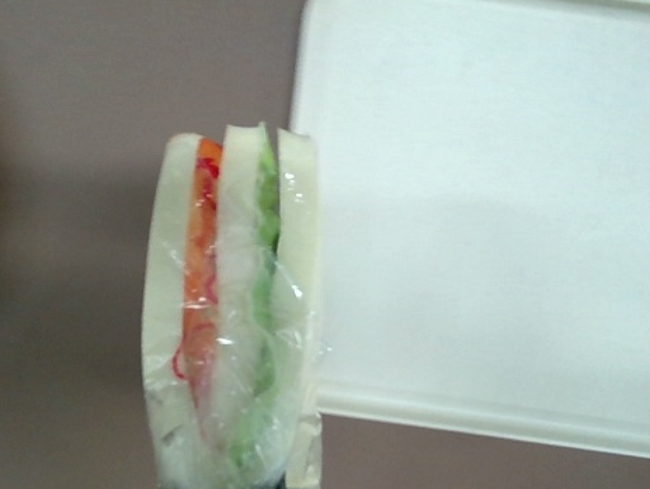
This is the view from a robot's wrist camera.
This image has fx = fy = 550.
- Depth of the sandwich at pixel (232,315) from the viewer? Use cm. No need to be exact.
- 14 centimeters
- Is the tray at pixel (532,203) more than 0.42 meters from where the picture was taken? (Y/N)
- N
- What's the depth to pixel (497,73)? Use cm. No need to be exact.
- 32 centimeters
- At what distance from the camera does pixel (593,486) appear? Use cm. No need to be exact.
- 37 centimeters
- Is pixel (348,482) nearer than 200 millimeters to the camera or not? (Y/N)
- N
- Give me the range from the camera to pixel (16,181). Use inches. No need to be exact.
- 13 inches
